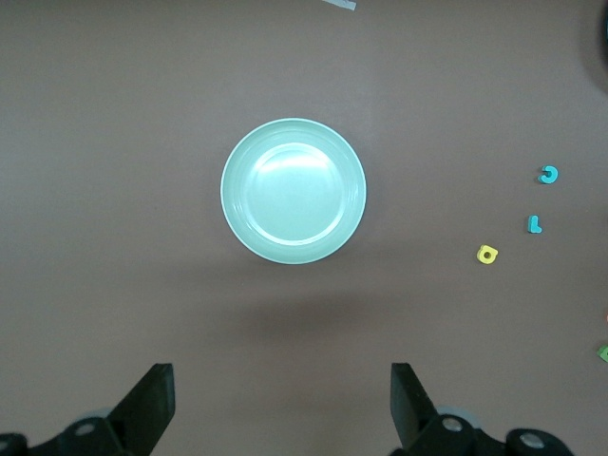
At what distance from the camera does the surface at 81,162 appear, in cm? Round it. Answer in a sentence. Seen from the camera, the surface at 81,162 lies at a depth of 52 cm.
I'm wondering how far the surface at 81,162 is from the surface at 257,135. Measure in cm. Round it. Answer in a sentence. The distance from the surface at 257,135 to the surface at 81,162 is 26 cm.
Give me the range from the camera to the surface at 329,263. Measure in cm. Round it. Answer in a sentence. As far as I can tell, the surface at 329,263 is 54 cm from the camera.
